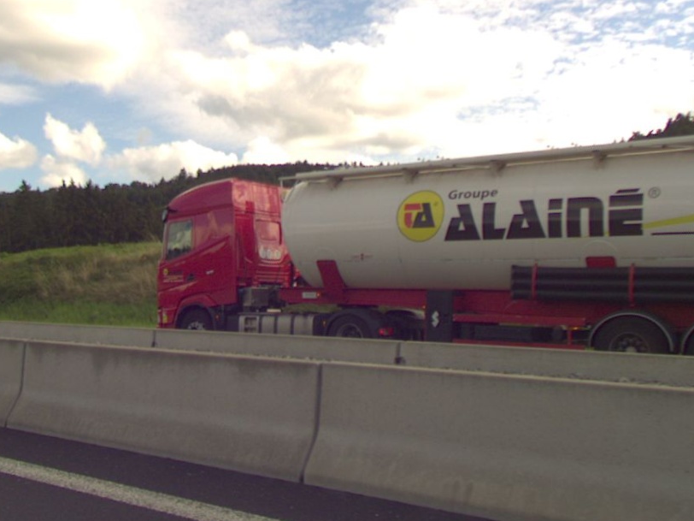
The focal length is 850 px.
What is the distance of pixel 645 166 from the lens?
45.0ft

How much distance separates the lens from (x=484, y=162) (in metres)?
15.0

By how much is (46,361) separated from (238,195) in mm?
10404

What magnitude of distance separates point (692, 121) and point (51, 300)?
31.1m

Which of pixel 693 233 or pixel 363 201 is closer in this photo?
pixel 693 233

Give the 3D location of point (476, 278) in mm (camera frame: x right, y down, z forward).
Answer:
(2196, 301, 15217)

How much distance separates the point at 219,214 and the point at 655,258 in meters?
8.53

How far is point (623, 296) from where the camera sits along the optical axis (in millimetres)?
14096

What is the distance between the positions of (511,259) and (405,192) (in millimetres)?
2360

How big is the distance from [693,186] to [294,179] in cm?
723

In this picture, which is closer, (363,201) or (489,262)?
(489,262)

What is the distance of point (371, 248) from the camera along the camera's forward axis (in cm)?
1604

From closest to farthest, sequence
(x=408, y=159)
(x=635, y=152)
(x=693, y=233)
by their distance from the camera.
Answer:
1. (x=693, y=233)
2. (x=635, y=152)
3. (x=408, y=159)

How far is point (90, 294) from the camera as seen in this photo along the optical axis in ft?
121

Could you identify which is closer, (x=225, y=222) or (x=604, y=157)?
(x=604, y=157)

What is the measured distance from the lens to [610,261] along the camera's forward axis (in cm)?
1382

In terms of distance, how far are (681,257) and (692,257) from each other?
222mm

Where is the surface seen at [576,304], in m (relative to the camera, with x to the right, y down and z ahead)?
(3.67, 0.68, 14.45)

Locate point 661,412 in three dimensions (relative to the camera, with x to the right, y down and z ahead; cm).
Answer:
(167, 80, 484)

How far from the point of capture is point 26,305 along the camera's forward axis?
3821cm

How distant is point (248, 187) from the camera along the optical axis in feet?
58.9

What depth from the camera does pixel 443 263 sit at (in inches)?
606

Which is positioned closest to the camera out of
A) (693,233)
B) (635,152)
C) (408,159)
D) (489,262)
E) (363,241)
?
(693,233)
